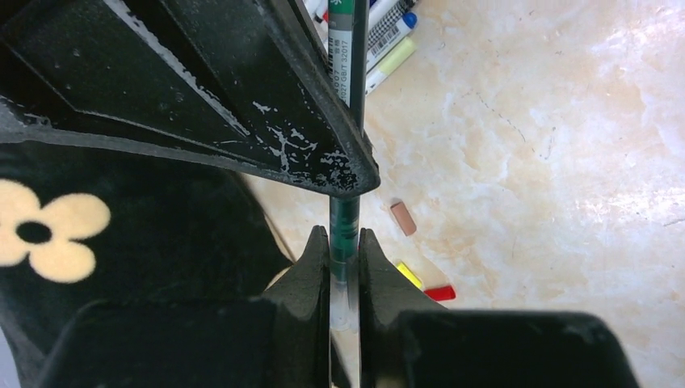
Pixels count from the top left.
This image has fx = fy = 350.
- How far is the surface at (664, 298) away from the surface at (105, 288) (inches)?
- 17.8 inches.
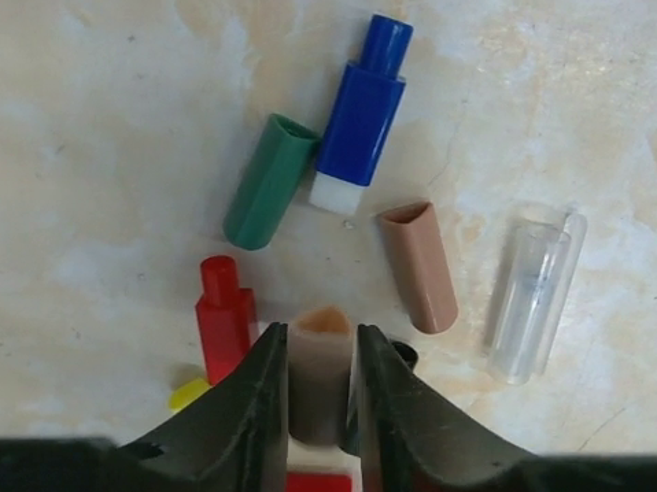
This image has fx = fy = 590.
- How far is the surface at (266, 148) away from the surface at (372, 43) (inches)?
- 1.3 inches.
